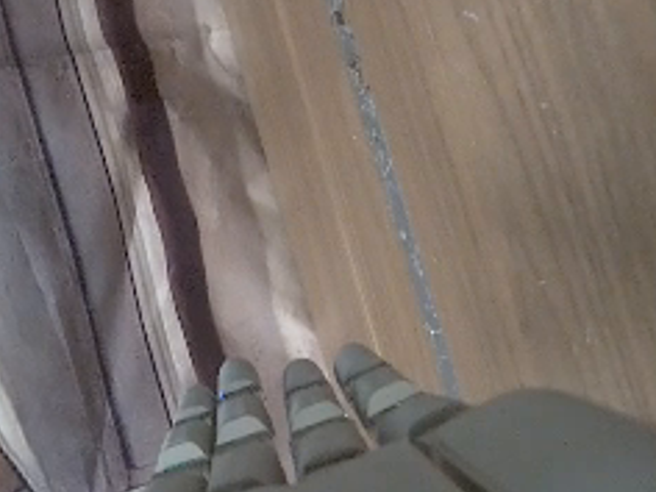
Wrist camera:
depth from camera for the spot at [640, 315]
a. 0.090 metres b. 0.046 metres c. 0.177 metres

c. 0.177 metres

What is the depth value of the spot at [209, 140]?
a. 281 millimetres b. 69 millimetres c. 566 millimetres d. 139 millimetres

c. 566 millimetres

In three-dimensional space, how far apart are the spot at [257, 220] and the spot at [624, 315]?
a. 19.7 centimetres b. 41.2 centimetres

b. 41.2 centimetres

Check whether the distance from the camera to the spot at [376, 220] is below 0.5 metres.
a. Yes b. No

a. Yes

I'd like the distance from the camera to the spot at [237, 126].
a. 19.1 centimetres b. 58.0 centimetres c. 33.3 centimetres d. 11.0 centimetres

b. 58.0 centimetres

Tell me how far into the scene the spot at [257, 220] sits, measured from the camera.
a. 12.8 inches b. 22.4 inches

b. 22.4 inches

